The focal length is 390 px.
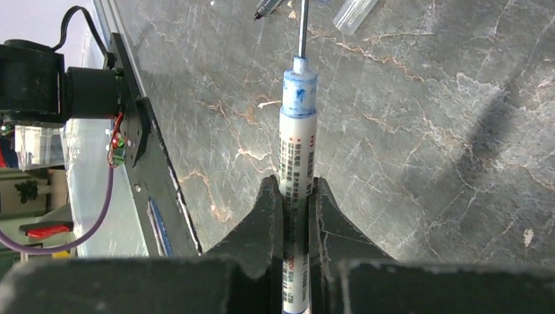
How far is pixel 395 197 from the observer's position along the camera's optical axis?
0.536ft

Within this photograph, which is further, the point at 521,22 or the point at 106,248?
the point at 106,248

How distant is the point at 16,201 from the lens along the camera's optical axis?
6272 mm

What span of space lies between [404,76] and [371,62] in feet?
0.066

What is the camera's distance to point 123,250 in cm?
54.2

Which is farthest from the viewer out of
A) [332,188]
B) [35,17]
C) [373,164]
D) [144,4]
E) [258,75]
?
[35,17]

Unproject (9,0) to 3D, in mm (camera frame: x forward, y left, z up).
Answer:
(658, 443, 260)

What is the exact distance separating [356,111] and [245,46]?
11.5 cm

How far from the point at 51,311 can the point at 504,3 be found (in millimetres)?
144

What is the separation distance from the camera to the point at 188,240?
14.19 inches

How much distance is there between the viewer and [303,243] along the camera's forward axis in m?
0.087

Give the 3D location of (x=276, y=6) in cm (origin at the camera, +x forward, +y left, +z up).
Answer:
(22.7, 0.0, 8.9)

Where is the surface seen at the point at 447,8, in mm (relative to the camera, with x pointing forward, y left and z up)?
(139, -64, 56)

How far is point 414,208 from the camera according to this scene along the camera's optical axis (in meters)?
0.156

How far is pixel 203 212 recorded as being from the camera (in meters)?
0.329

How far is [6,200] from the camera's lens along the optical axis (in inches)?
243.64

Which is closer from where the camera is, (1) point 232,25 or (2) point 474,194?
(2) point 474,194

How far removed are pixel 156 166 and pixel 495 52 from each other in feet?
1.192

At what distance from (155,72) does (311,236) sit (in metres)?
0.376

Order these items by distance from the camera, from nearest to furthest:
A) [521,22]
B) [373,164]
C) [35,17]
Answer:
[521,22], [373,164], [35,17]

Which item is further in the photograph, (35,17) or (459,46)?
(35,17)

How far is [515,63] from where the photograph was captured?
0.120 metres

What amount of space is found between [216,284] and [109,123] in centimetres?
60.6
